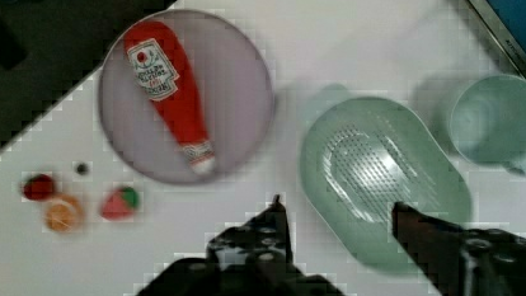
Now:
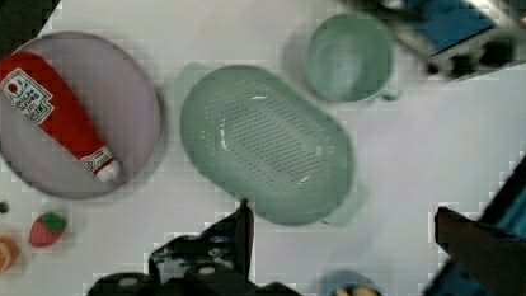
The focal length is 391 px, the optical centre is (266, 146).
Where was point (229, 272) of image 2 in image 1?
on the gripper
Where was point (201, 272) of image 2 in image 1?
on the gripper
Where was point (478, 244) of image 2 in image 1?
on the gripper
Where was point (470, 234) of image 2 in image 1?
on the gripper
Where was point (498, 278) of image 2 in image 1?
on the gripper
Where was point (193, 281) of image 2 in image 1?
on the gripper
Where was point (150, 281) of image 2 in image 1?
on the gripper
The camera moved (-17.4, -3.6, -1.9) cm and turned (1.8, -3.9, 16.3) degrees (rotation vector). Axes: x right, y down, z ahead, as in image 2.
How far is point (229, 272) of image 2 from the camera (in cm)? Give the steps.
Match in image 1: it moves with the camera, so can't triangulate
Depth by eye ~ 10.1 cm
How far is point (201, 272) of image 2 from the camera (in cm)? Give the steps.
Match in image 1: it moves with the camera, so can't triangulate
Depth by eye ~ 10.1 cm
